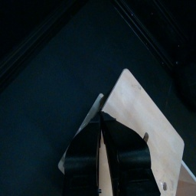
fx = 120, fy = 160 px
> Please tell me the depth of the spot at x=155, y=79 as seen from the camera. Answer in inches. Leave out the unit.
14.1
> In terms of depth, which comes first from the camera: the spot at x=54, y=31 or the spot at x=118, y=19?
spot at x=54, y=31
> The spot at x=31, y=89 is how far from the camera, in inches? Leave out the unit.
8.6
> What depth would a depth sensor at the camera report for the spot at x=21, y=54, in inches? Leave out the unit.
8.7
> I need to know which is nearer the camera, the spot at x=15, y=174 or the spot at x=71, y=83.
spot at x=15, y=174
